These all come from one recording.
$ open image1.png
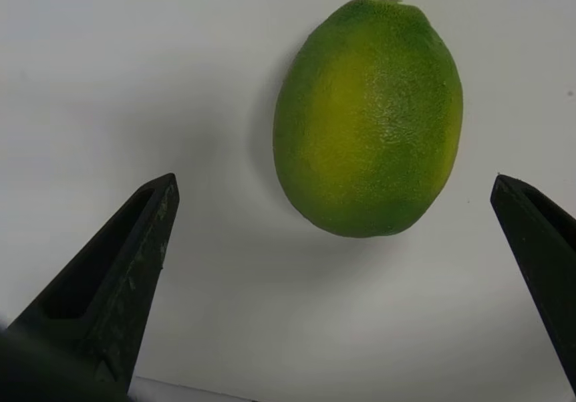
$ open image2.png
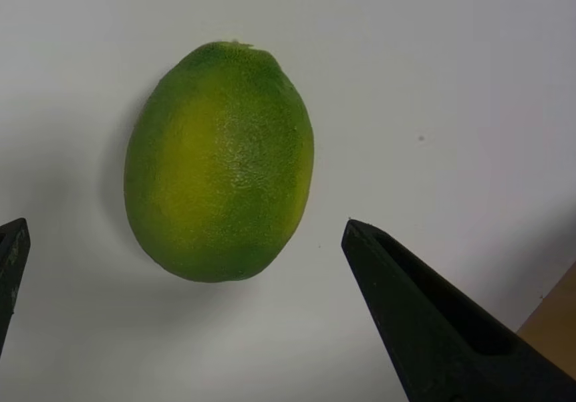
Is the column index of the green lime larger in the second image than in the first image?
No.
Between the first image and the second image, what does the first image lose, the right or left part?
Right.
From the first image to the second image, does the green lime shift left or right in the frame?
Left.
